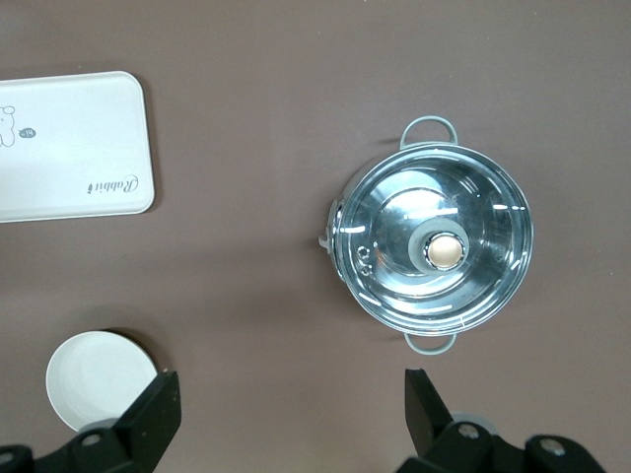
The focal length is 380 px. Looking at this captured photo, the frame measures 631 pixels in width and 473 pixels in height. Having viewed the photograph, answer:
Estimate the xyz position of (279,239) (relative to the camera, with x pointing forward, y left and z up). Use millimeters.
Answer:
(616, 62, -3)

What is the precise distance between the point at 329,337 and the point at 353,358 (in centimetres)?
5.3

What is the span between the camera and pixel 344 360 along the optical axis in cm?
63.7

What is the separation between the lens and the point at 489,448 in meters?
0.097

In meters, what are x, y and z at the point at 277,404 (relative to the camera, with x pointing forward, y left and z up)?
(0.655, 0.069, -0.287)

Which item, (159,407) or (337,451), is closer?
(159,407)

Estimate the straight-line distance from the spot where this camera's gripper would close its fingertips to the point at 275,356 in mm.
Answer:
503

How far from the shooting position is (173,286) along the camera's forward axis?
2.087ft

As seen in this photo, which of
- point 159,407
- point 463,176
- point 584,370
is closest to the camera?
point 159,407

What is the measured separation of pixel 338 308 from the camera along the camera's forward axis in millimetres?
626

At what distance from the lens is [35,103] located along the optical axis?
0.604m

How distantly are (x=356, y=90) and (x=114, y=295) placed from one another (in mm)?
520

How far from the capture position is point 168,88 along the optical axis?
59.3cm

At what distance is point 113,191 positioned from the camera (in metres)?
0.616

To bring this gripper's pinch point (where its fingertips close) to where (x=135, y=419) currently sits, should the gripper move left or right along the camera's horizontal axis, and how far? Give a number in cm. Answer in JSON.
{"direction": "left", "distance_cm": 4.4}

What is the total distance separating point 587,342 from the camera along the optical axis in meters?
0.611

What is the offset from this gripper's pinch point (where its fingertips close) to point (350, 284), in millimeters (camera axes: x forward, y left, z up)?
(324, -52, 1)

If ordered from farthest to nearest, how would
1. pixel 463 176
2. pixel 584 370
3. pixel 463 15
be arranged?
1. pixel 584 370
2. pixel 463 15
3. pixel 463 176

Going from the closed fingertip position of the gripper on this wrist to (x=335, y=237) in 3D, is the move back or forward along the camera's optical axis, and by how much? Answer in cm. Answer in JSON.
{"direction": "forward", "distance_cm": 33.0}

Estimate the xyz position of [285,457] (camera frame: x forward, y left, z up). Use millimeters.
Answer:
(667, 57, -387)

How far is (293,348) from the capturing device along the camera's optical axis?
639 millimetres

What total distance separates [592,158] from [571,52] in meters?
0.158

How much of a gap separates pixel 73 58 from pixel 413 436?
71.6 centimetres

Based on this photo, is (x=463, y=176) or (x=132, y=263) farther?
(x=132, y=263)

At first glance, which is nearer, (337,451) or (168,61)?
(168,61)

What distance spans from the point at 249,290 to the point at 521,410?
495 millimetres

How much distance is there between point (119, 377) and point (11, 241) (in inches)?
11.64
